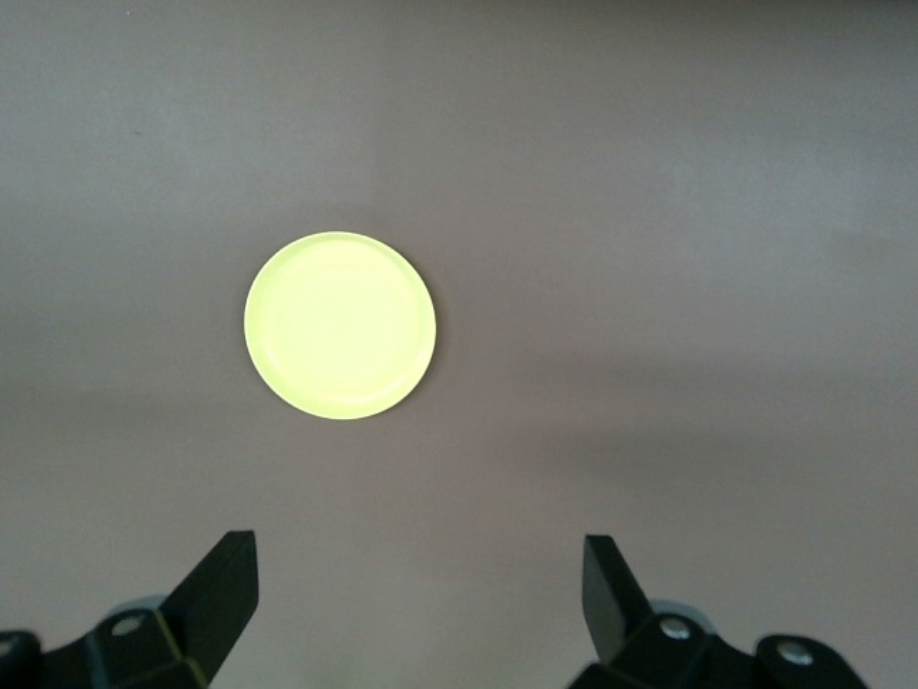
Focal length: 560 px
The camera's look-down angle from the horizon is 79 degrees.
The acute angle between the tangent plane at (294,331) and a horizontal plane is 2 degrees.
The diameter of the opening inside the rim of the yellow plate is 6.8 inches.
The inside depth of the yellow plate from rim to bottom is 0.5 inches.
